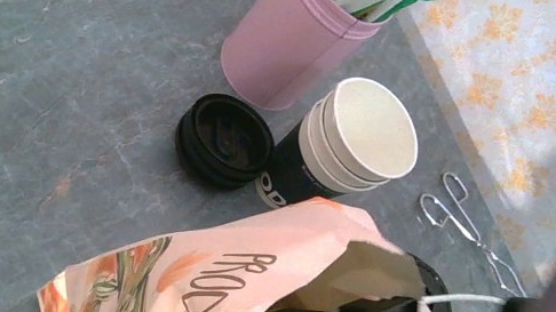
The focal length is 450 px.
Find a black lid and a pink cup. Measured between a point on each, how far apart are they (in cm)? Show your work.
Black lid: at (225, 143), depth ≈ 43.0 cm
Pink cup: at (294, 37), depth ≈ 40.7 cm
Gap across the image ≈ 11.2 cm
Depth gap = 43.0 − 40.7 = 2.3 cm
Straight-line distance = √(gap across the image² + depth gap²) = √(11.2² + 2.3²) = 11.4 cm
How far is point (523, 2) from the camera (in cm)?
60.7
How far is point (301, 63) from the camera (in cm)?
42.7
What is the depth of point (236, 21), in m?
0.528
